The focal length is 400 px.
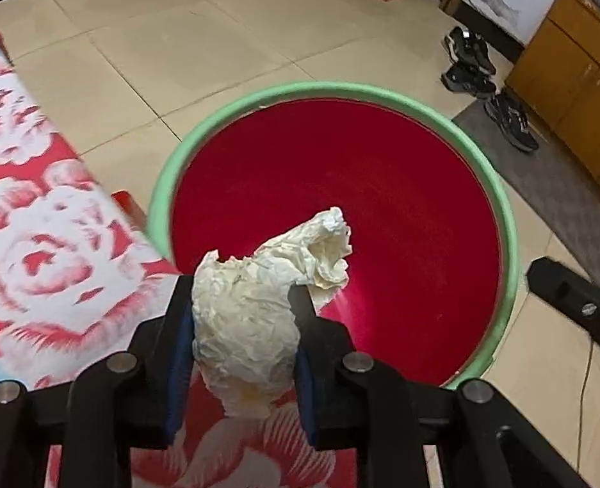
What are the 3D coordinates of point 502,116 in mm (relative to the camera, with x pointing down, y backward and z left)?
(-445, -1286, -779)

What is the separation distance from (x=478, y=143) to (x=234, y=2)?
104.6 cm

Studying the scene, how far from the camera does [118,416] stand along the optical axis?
0.064 m

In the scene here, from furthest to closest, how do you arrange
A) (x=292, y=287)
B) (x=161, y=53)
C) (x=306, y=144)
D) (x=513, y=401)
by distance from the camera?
(x=161, y=53)
(x=513, y=401)
(x=306, y=144)
(x=292, y=287)

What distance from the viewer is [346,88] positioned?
283 mm

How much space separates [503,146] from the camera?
4.119 ft

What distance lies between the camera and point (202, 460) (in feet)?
0.413

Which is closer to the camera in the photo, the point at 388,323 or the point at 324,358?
the point at 324,358

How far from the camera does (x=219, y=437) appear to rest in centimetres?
13.2

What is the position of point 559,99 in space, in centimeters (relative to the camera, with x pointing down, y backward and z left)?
(-52.8, -127.0, -108.1)

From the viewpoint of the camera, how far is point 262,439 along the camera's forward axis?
136mm

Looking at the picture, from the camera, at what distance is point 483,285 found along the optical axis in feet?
0.880

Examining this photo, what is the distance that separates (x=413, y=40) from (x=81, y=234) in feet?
5.635

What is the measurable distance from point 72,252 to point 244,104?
163mm

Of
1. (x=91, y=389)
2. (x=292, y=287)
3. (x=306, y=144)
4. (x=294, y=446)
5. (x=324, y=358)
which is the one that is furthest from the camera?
(x=306, y=144)

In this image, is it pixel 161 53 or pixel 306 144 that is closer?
pixel 306 144

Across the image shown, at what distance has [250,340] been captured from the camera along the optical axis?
0.328ft

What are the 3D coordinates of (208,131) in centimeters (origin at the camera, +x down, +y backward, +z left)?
(-7.3, -24.3, 5.9)

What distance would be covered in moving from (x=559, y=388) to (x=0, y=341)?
1.155 meters

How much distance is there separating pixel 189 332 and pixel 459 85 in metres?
1.511

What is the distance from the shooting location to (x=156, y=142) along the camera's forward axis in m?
0.876

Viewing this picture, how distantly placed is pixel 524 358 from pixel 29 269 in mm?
1036

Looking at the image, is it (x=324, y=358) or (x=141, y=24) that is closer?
(x=324, y=358)
